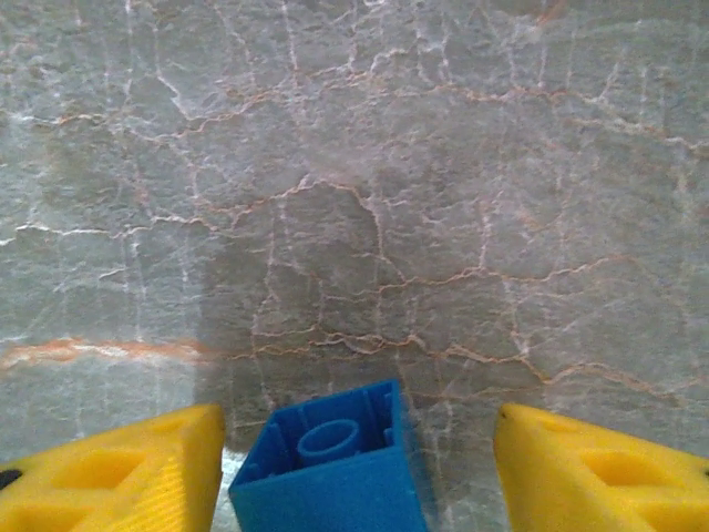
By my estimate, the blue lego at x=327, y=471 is 7.2 centimetres from the camera.
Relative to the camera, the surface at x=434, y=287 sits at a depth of 10.0 centimetres.
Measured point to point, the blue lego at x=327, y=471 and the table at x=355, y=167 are 6.2 centimetres apart.
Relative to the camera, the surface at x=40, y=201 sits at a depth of 10.4 centimetres.
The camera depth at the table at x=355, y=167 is 9.8 centimetres.
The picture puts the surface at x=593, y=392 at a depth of 10.0 centimetres.
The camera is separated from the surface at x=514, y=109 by 9.5 centimetres.
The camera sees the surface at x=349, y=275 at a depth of 10.1 centimetres.
